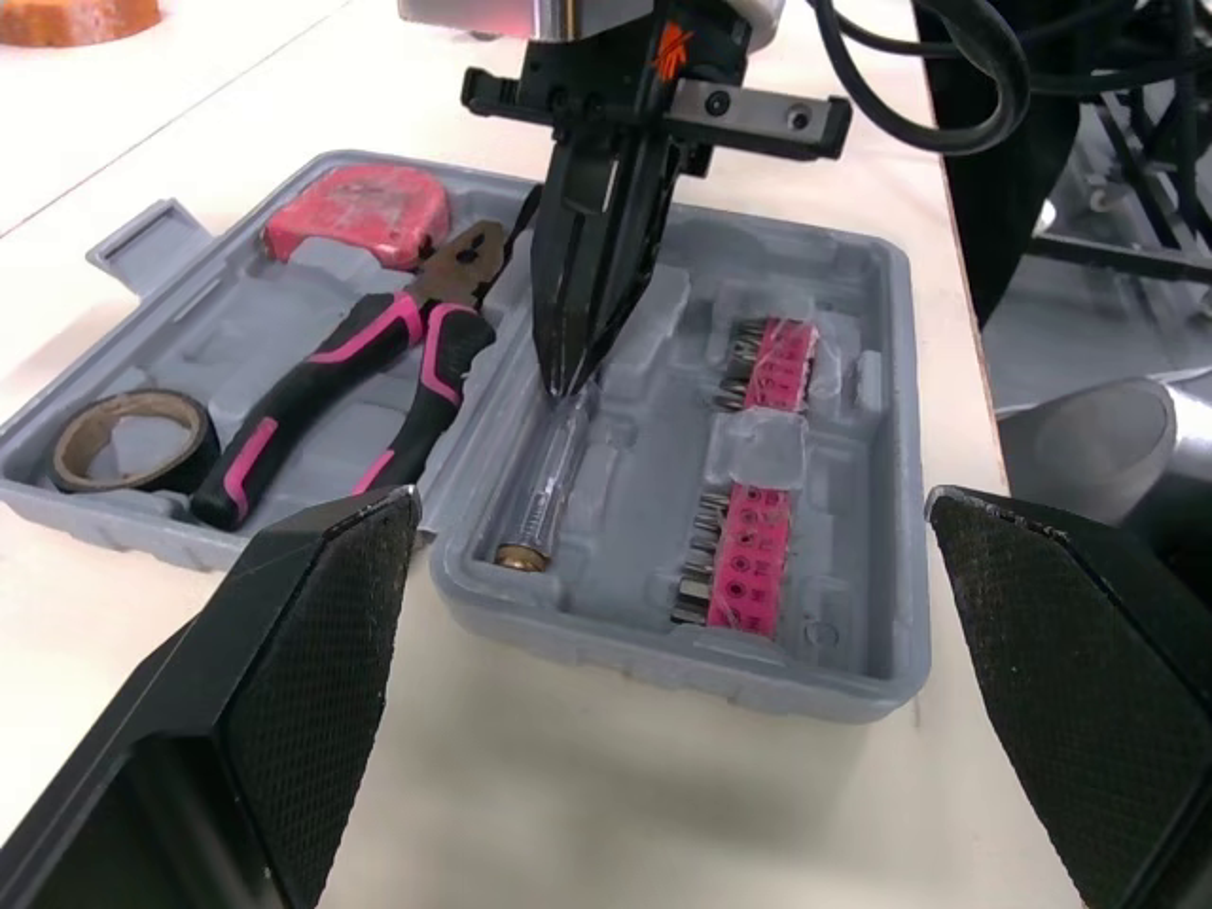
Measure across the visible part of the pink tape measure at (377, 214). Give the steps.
Real span ~ 6.3 cm
Opposite edges: (283, 206), (449, 221)
Apparent span = sqrt((449 - 283)**2 + (221 - 206)**2) = 167 px
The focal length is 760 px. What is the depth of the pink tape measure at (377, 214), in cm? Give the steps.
Distance from the camera = focal length * real span / apparent span = 760 * 6.3 / 167 = 28.7 cm
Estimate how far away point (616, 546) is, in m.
0.201
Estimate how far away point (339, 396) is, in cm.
23.1
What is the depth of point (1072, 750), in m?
0.072
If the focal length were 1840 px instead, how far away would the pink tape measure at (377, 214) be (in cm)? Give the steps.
Distance from the camera = focal length * real span / apparent span = 1840 * 6.3 / 167 = 69.4 cm
